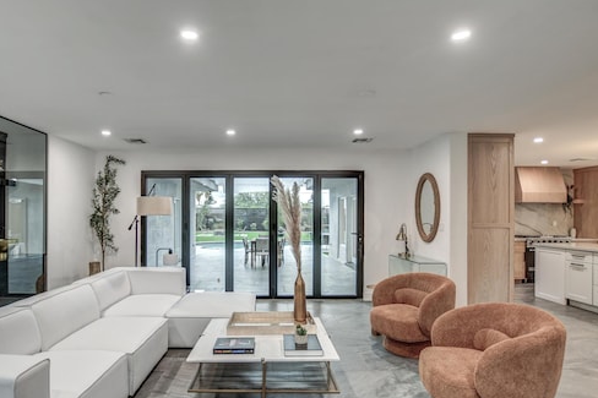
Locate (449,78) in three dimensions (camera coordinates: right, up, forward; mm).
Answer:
(1239, 996, 3125)

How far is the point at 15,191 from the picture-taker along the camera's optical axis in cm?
412

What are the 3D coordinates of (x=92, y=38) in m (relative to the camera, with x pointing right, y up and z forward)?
(-1.36, 1.05, 2.25)

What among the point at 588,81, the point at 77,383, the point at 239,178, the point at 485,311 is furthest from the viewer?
the point at 239,178

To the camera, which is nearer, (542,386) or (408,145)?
(542,386)

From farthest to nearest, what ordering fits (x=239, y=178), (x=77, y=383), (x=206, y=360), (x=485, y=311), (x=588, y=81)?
1. (x=239, y=178)
2. (x=588, y=81)
3. (x=485, y=311)
4. (x=206, y=360)
5. (x=77, y=383)

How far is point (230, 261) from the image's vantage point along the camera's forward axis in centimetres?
590

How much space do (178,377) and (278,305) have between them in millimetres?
2637

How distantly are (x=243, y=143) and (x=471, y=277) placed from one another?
384 centimetres

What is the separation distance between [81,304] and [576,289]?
6849 mm

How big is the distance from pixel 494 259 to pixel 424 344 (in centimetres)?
211

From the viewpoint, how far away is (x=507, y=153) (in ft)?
16.9

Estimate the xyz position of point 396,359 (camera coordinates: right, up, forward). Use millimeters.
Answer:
(956, -1602, 3495)

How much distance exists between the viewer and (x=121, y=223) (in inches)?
228

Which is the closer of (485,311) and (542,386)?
(542,386)

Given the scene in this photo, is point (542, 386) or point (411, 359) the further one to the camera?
point (411, 359)

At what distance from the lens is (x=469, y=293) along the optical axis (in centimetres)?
492

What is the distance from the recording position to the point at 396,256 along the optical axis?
583cm

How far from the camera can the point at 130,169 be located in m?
5.87

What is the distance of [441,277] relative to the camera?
12.6 ft

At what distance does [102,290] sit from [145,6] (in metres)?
2.86

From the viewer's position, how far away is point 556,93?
354cm

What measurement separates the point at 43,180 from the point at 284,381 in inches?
166
